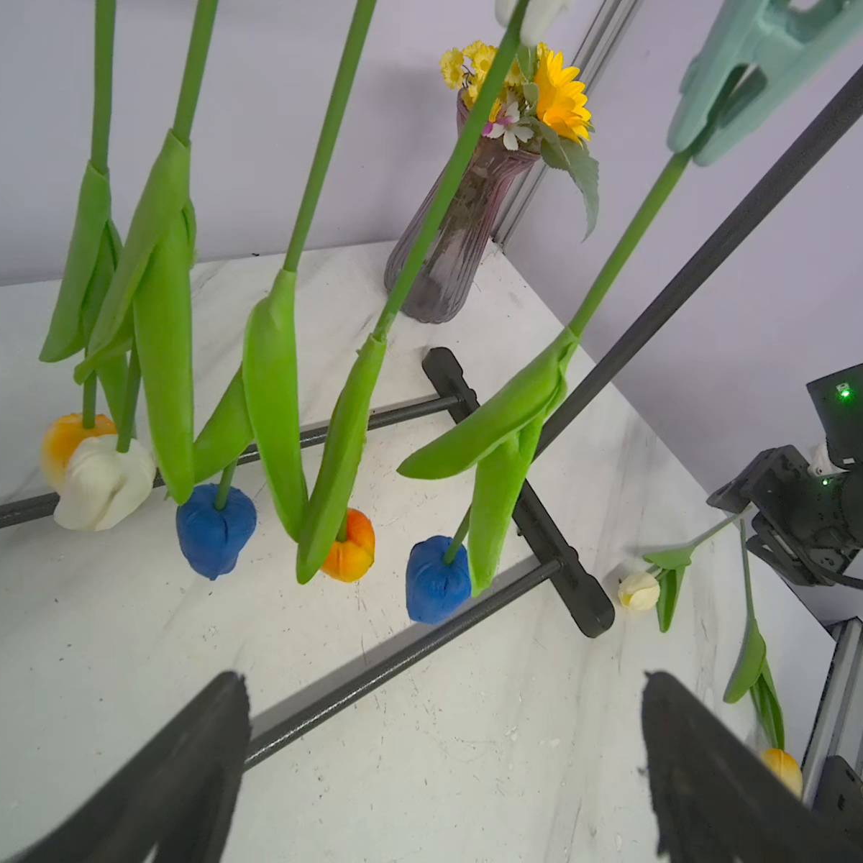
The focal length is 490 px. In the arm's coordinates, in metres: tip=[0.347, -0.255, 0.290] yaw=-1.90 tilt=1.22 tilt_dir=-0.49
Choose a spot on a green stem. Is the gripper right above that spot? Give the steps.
Green stem: at (190, 67)
Spot straight below the gripper: (262, 820)
Error right in the picture ~ -0.095 m
Error up in the picture ~ 0.141 m
Picture right, in the arm's axes = (cos(yaw), sin(yaw)) = (cos(-1.90), sin(-1.90)) = (-0.323, -0.946)
Picture up, in the arm's axes = (-sin(yaw), cos(yaw)) = (0.946, -0.323)
Move = error right * picture right + error up * picture up = -0.095 * (-0.323, -0.946) + 0.141 * (0.946, -0.323) = (0.164, 0.044) m
Target = tip + move = (0.347, -0.255) + (0.164, 0.044) = (0.511, -0.211) m
Length of the move = sqrt(0.164**2 + 0.044**2) = 0.170 m
Lined up (within 0.02 m)? 0.170 >= 0.02, so no
